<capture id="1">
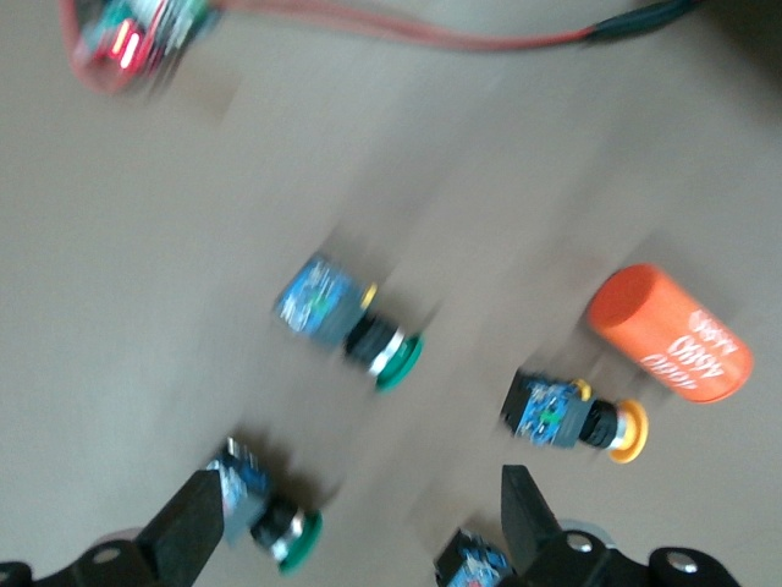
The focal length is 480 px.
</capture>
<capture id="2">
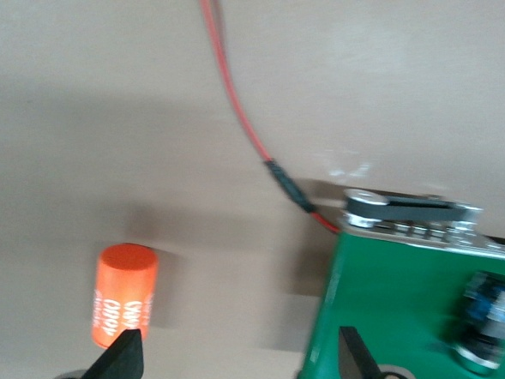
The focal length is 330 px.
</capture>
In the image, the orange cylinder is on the left.
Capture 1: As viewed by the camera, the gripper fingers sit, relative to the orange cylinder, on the left.
